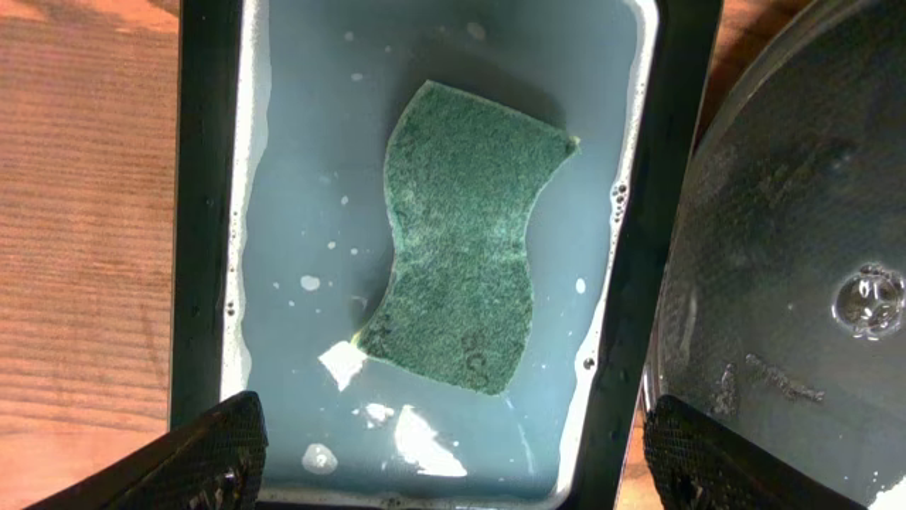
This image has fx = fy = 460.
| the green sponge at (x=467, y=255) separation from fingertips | 10 centimeters |
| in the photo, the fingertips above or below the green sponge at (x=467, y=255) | below |
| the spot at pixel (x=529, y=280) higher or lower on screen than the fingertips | higher |
